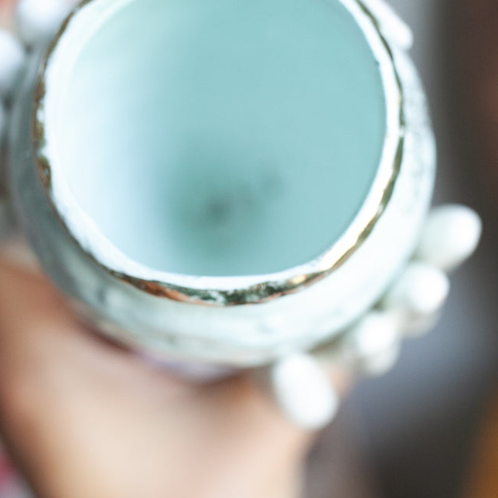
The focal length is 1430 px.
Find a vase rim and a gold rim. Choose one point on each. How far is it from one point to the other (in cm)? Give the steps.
Vase rim: at (231, 283), depth ~ 26.4 cm
Gold rim: at (268, 283), depth ~ 26.5 cm
Difference in the image plane ~ 0.7 cm
Depth difference = 26.5 - 26.4 = 0.1 cm
Straight-line distance = sqrt(difference in the image plane**2 + depth difference**2) = sqrt(0.7**2 + 0.1**2) = 0.7 cm
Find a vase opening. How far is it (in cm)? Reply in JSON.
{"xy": [216, 114], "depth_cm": 33.3}
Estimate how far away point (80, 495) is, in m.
0.35
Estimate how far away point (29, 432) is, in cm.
35.8
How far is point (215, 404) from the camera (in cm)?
36.2
